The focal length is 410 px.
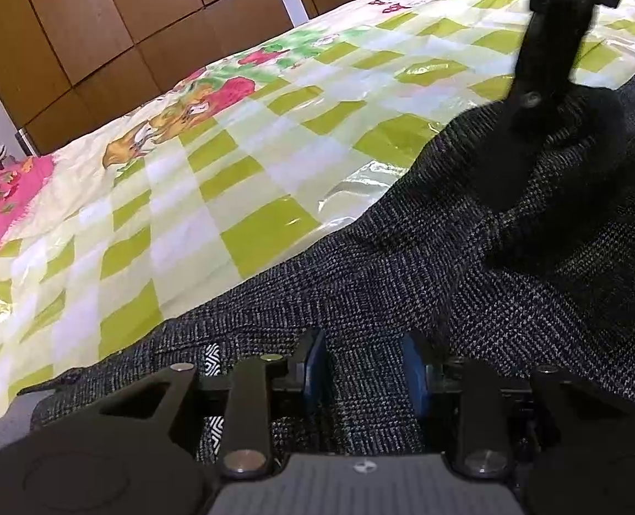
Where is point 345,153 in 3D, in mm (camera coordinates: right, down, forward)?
(19, -75, 288)

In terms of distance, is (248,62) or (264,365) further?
(248,62)

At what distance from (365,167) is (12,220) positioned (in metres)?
0.743

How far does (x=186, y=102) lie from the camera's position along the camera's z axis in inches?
29.01

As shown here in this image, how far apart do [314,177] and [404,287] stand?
0.131 metres

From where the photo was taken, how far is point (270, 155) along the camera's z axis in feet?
1.124

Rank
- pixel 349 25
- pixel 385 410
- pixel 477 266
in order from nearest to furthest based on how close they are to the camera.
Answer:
pixel 385 410 < pixel 477 266 < pixel 349 25

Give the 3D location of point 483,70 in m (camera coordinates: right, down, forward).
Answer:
(0.149, -0.173, 0.328)

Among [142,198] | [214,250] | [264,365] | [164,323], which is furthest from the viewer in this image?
[142,198]

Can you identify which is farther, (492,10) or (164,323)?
(492,10)

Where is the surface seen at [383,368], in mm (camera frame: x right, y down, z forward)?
(24, 41, 147)

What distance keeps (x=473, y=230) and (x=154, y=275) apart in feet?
0.691

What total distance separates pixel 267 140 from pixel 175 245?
144 millimetres

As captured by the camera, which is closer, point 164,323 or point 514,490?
point 514,490

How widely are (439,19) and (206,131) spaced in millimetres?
358

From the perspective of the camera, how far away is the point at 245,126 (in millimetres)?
437

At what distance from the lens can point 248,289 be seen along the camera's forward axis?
21.3 centimetres

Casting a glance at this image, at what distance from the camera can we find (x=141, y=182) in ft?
1.502

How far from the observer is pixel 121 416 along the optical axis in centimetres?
7.1

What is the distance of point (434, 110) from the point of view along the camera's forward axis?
29.0cm

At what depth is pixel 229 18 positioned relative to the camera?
1925mm

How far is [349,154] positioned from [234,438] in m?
0.243

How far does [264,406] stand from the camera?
79 mm
